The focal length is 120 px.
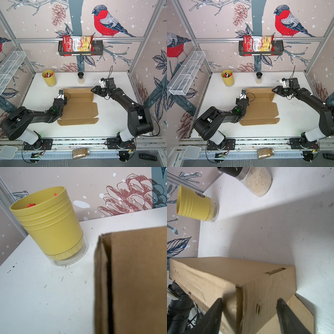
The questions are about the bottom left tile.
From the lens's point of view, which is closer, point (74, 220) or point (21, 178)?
point (74, 220)

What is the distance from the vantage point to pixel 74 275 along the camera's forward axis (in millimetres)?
307

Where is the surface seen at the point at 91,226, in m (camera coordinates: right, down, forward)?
(0.033, -0.081, 0.442)

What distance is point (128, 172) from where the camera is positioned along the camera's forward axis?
0.382m

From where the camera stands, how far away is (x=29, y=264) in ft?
1.352

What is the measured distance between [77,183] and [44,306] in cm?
38.3

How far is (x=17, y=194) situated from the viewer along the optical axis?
0.545m

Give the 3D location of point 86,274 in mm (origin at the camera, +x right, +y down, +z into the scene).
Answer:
(10, 52, 294)

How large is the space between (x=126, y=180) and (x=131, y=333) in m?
0.461

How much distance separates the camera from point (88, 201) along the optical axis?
0.486m

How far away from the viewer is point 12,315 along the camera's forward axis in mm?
298

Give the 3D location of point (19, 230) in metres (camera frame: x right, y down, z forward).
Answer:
(-0.264, -0.084, 0.610)

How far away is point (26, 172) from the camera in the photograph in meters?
0.483

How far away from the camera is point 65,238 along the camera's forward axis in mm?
292

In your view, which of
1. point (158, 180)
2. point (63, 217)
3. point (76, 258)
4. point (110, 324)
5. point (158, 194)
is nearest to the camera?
point (110, 324)

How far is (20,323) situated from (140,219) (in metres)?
0.383

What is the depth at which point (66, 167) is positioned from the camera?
433 mm

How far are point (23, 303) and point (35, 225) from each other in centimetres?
16.1

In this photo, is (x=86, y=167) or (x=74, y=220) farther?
(x=86, y=167)

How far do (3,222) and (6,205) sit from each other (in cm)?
6.4

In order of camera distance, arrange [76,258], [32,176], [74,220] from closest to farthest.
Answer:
[74,220] < [76,258] < [32,176]

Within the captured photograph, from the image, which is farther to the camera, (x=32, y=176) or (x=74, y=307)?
(x=32, y=176)

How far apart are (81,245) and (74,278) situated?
7.9cm
